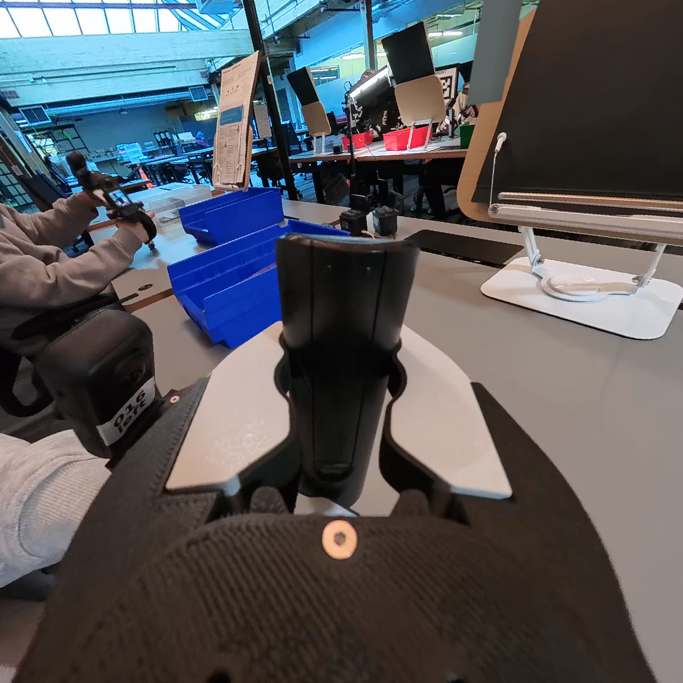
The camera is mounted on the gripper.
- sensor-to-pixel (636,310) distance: 0.387m
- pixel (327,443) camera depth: 0.126m
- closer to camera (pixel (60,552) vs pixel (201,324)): pixel (60,552)
